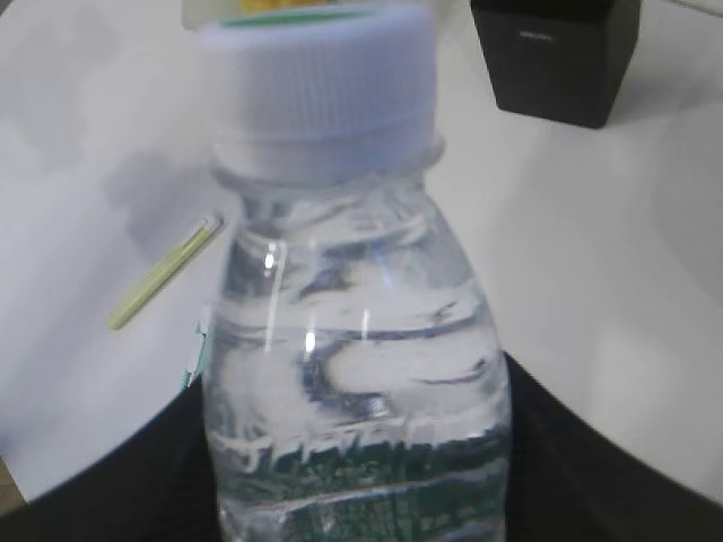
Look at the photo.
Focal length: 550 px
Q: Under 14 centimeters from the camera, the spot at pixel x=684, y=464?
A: No
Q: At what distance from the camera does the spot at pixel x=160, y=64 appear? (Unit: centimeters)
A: Approx. 57.1 centimeters
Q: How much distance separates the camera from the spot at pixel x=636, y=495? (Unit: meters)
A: Approx. 0.068 meters
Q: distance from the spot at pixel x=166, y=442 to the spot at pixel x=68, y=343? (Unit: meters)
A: Approx. 0.467 meters
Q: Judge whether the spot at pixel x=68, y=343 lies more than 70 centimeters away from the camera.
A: No
